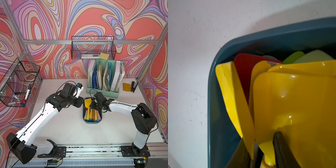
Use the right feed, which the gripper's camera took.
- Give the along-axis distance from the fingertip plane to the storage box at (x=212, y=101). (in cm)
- around 3.6 cm
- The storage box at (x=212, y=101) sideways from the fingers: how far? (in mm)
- left: 69 mm
